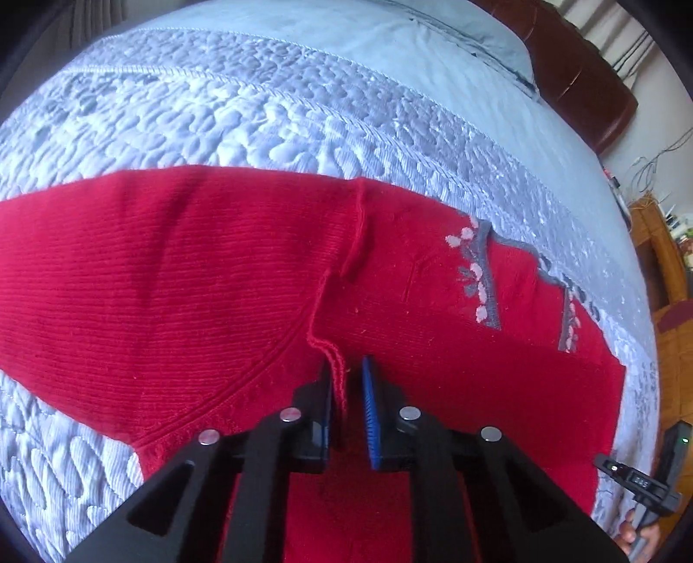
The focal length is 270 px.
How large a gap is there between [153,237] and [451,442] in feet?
0.483

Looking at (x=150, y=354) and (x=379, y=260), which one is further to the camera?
(x=379, y=260)

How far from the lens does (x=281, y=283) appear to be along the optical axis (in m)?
0.122

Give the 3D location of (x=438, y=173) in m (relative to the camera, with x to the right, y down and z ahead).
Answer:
(0.083, -0.108, 0.209)

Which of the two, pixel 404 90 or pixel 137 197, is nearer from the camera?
pixel 137 197

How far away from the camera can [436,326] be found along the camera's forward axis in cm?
14.4

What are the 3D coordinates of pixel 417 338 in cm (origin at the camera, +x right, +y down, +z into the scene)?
(3.8, 2.3, 13.5)

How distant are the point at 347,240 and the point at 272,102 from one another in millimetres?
145

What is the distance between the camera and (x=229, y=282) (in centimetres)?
11.3

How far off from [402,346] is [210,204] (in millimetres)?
123

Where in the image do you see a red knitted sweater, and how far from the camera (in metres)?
(216,277), 0.111 metres

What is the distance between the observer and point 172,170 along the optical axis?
119 millimetres

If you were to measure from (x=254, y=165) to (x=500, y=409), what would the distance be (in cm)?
21.6

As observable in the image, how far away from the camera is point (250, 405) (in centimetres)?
10.1

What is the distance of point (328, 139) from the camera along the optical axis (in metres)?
0.174

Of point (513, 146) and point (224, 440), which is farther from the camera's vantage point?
point (513, 146)

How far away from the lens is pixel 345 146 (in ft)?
0.584

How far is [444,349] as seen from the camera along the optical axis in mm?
138
